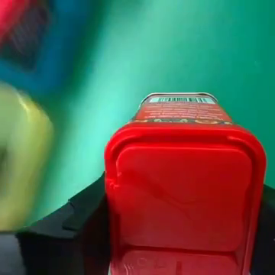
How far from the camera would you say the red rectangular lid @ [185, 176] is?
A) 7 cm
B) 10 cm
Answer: A)
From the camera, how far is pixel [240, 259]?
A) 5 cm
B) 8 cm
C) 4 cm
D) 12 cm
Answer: B)
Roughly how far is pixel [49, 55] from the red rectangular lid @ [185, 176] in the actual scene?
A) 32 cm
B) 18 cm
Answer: B)
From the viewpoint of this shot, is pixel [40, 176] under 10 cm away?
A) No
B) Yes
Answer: A)
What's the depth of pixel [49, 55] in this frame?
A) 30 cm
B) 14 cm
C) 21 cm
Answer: C)
